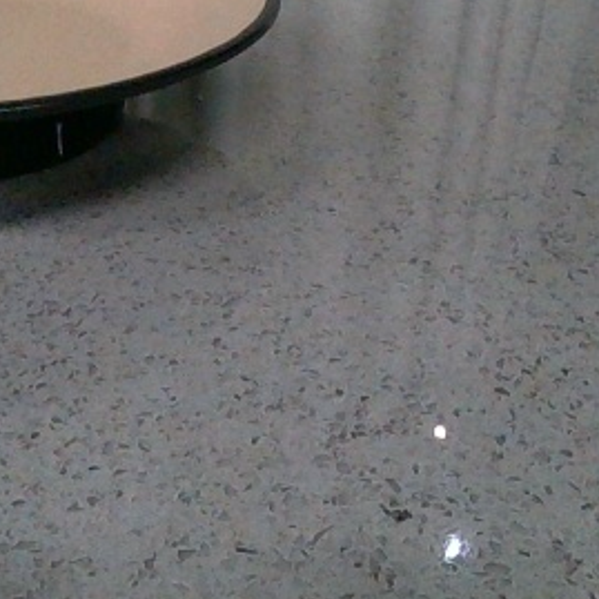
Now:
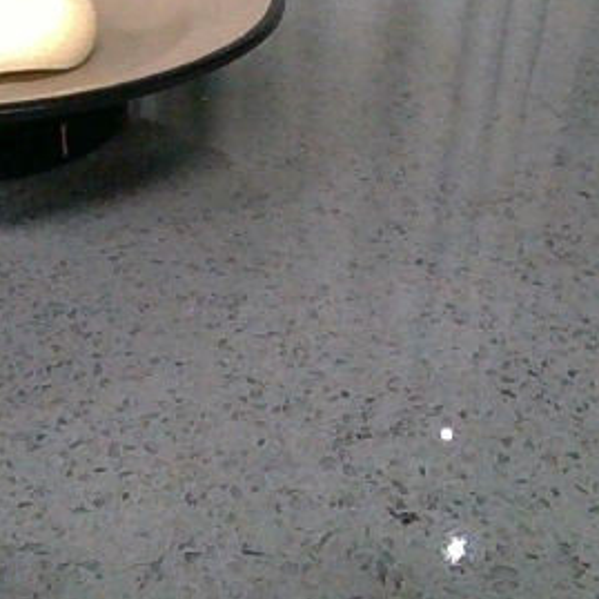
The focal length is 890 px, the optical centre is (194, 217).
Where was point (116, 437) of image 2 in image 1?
[110, 435]
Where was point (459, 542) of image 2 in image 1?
[452, 539]
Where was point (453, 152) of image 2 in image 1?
[448, 151]
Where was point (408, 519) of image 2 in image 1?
[401, 517]
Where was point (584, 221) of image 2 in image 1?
[579, 219]
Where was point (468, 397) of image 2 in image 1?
[462, 395]
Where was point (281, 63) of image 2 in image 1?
[277, 62]
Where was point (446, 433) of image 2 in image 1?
[439, 430]
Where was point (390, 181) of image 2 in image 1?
[386, 180]
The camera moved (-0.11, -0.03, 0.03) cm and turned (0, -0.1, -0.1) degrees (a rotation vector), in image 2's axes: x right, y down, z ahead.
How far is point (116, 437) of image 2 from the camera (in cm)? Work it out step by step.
Match in image 1: (110, 435)
Lens distortion: small
With the camera's turn undone = (110, 435) rotated by (0, 0.1, 0.1) degrees = (111, 435)
Disparity in x = 111 - 116 = -5 px, too small to triangulate
Estimated depth ~ 18.8 cm
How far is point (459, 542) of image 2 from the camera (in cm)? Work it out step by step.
Match in image 1: (452, 539)
Lens distortion: small
With the camera's turn undone = (452, 539) rotated by (0, 0.1, 0.1) degrees = (453, 540)
Disparity in x = 453 - 459 = -6 px, too small to triangulate
Estimated depth ~ 16.5 cm
